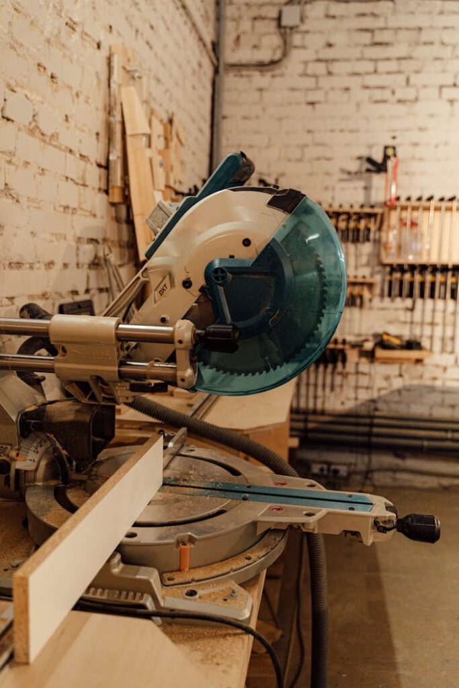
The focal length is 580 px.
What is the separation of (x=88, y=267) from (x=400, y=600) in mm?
2062

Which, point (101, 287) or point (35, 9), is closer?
point (35, 9)

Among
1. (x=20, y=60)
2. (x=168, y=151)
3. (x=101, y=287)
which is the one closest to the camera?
(x=20, y=60)

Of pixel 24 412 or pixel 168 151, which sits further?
pixel 168 151

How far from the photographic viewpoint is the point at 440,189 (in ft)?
13.4

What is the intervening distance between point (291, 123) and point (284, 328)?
3.37 m

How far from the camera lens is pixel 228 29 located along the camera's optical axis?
13.8 feet

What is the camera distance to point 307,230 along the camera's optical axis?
3.90ft

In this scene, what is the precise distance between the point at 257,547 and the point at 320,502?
161mm

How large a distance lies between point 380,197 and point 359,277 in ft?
1.98

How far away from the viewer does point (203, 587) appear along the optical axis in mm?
965

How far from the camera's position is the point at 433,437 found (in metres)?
4.11

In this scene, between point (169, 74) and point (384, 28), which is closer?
point (169, 74)

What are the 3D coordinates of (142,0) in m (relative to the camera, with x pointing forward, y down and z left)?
(2.61, -1.53, 0.39)

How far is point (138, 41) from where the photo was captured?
2.58m

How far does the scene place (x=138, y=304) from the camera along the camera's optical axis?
138 centimetres

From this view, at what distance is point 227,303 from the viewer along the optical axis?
118cm

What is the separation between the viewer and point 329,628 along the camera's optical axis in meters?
2.51

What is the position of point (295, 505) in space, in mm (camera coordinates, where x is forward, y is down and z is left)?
(1144, 316, -129)

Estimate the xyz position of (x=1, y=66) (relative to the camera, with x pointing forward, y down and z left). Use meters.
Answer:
(1.55, -0.74, 0.61)

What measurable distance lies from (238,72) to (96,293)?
2641 mm

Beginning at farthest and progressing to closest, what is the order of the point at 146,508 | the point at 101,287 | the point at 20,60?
the point at 101,287 → the point at 20,60 → the point at 146,508

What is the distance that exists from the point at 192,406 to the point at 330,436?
229 centimetres
